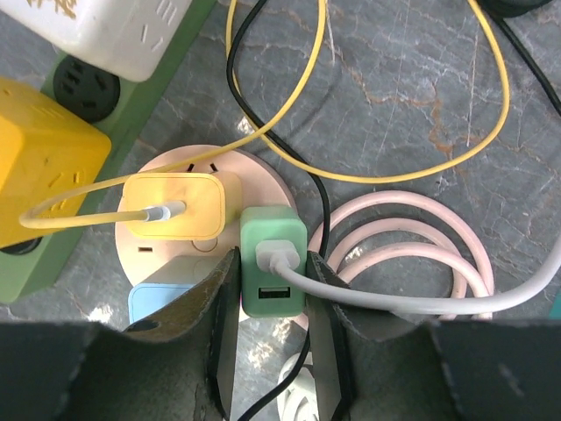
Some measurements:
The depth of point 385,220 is 202 mm.
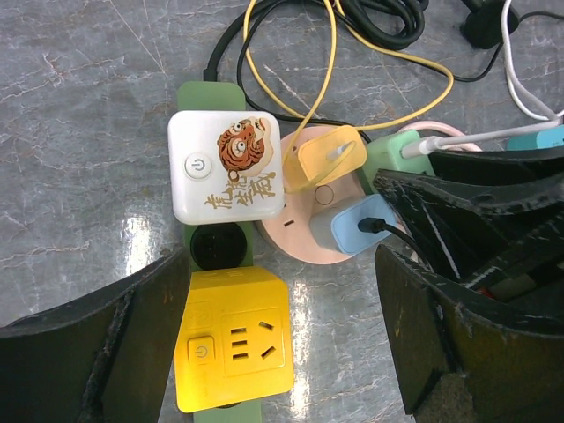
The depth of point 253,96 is 269 mm.
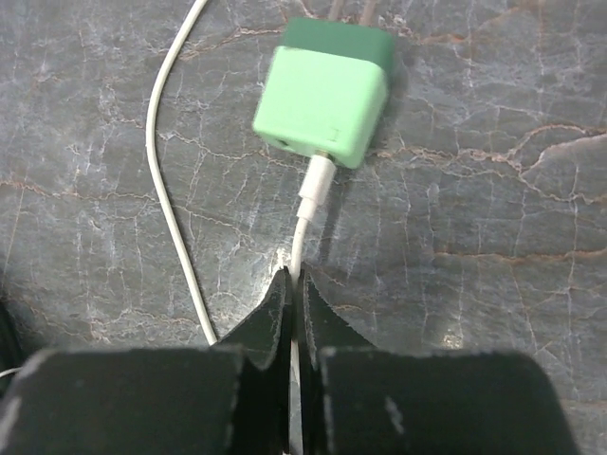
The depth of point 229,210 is 167 mm.
